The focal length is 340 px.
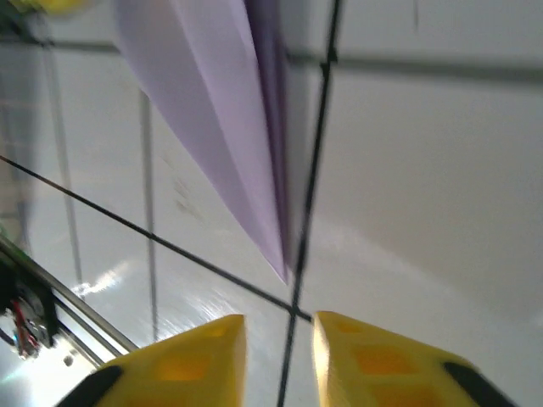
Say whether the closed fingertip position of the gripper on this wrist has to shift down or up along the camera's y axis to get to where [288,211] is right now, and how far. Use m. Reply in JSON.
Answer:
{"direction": "up", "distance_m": 0.033}

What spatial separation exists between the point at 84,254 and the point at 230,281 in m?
0.157

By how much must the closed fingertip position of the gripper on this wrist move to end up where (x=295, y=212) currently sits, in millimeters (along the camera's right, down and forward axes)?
(8, -32, 39)

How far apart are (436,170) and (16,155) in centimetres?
33.3

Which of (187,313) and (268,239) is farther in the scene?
(187,313)

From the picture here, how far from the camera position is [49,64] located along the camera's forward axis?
216 millimetres

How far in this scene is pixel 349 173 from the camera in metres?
0.115

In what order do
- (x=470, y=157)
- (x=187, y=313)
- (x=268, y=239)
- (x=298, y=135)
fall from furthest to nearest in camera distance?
(x=187, y=313)
(x=268, y=239)
(x=298, y=135)
(x=470, y=157)

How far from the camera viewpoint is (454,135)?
0.094 metres

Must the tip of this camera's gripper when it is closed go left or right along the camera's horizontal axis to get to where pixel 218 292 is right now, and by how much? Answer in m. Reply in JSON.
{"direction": "left", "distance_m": 0.029}

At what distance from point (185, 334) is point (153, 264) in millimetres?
137

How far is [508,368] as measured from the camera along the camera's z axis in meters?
0.101

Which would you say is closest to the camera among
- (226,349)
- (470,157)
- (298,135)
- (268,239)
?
(226,349)

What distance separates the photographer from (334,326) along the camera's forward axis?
80 millimetres

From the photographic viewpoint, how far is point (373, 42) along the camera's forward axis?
0.327 feet

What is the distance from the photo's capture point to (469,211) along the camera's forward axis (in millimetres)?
96

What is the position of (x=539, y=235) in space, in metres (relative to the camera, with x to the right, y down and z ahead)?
(0.071, 0.007, 0.088)

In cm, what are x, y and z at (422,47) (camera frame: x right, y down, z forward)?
(4.2, -4.4, 9.3)

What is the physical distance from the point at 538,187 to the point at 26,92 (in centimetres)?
30.9

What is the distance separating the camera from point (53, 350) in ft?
1.204

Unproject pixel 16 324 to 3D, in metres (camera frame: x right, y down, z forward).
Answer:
(-0.285, 0.131, 0.371)

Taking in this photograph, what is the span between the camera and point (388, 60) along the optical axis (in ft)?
0.324

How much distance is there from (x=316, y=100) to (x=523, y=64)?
0.057 metres

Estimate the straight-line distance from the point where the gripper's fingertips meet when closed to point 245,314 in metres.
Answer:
0.076

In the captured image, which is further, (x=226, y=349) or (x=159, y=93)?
(x=159, y=93)

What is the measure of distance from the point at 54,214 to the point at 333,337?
0.915 feet

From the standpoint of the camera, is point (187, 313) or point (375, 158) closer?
point (375, 158)
